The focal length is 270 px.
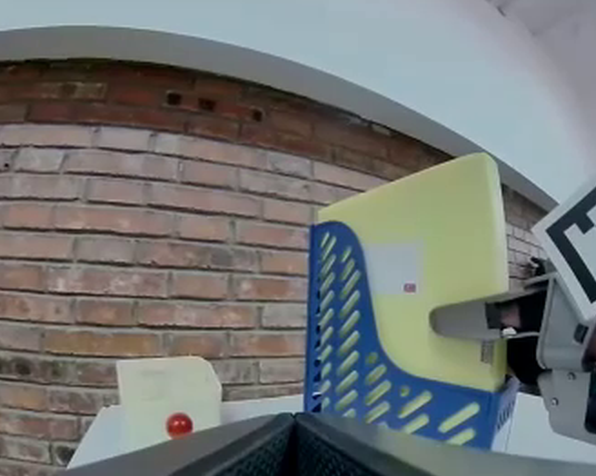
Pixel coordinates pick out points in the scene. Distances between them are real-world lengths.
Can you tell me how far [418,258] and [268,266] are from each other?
14.47 inches

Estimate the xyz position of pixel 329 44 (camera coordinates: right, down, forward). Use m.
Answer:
(0.071, -0.443, 0.573)

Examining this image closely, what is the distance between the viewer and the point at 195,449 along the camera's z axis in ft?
0.222

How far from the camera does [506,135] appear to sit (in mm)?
863

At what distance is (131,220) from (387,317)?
18.78 inches

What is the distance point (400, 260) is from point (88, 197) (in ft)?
1.801

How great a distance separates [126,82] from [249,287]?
0.530m

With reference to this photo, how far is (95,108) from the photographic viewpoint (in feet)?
1.603

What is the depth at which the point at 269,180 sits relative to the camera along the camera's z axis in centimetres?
60.9

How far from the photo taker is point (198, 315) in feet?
1.625

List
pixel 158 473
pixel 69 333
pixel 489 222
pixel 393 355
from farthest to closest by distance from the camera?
pixel 69 333
pixel 393 355
pixel 489 222
pixel 158 473

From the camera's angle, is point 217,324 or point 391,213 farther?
point 217,324

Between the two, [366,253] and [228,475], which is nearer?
[228,475]

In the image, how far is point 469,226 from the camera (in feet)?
0.716

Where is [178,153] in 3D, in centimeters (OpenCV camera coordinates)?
(-24.3, -17.9, 54.1)

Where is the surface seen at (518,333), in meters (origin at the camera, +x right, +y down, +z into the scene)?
(0.148, 0.059, 0.147)

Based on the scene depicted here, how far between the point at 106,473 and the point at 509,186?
4.390 feet

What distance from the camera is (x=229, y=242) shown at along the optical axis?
1.798ft

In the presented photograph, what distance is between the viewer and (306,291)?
591mm

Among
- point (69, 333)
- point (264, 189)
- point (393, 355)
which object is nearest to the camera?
point (393, 355)

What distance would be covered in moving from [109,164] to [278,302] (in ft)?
1.461

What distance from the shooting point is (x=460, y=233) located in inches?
8.81

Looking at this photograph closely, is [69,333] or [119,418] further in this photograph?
[69,333]
